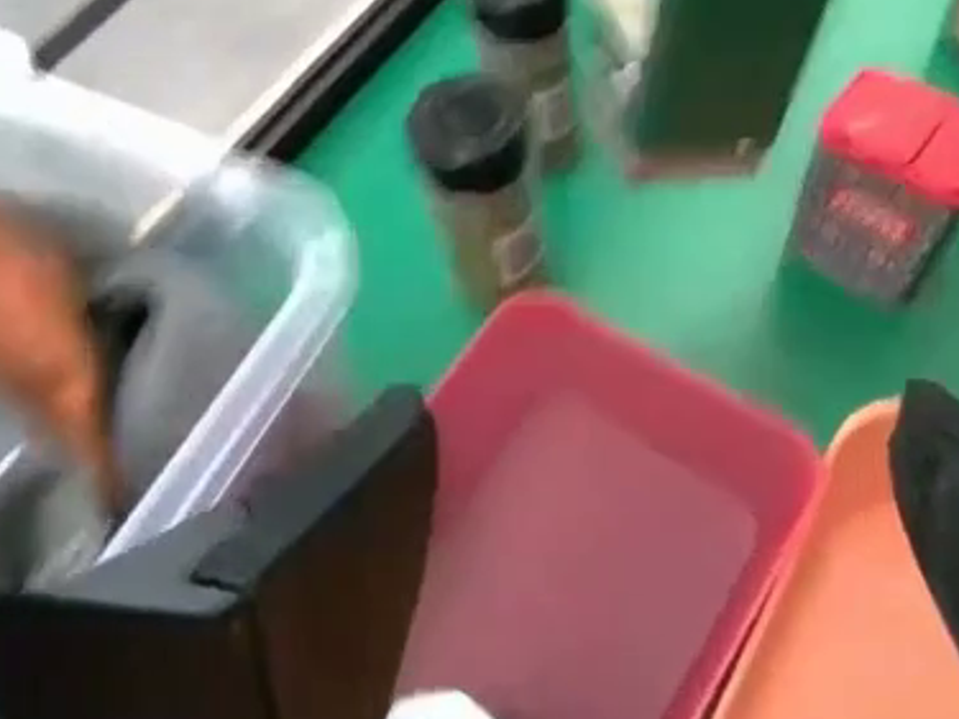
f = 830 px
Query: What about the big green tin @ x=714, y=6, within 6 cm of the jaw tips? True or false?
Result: false
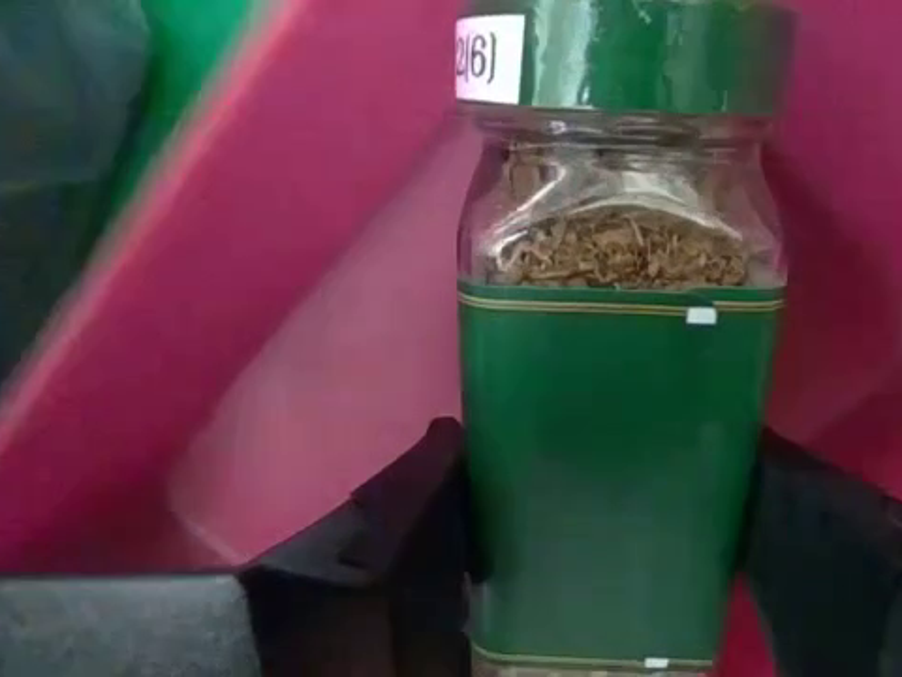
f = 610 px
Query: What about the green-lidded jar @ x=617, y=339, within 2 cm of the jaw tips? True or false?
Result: false
